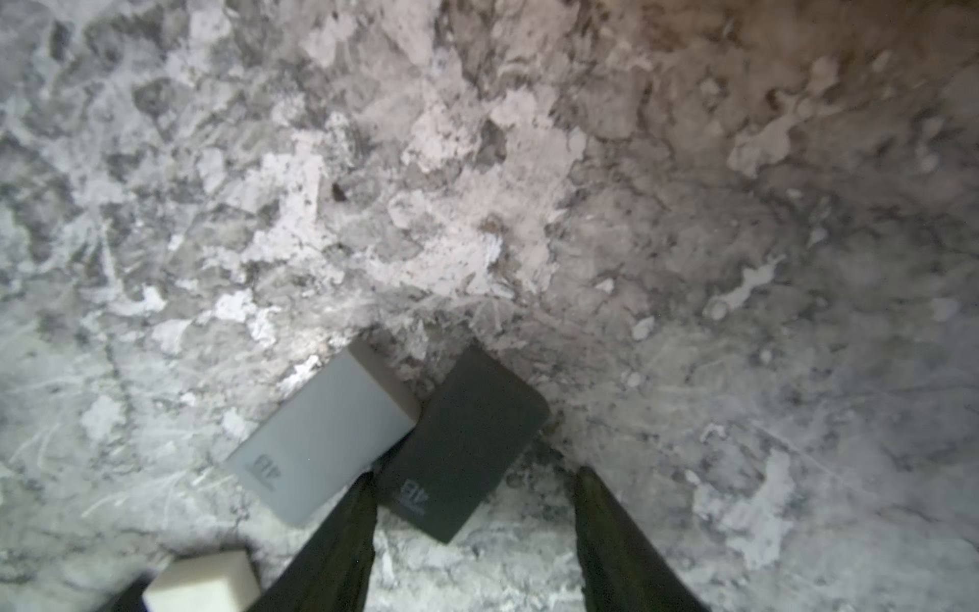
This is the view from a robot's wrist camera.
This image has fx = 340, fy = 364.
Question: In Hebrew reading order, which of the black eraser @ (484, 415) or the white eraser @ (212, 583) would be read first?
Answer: The black eraser

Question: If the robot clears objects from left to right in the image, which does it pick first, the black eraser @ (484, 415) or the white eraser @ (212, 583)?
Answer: The white eraser

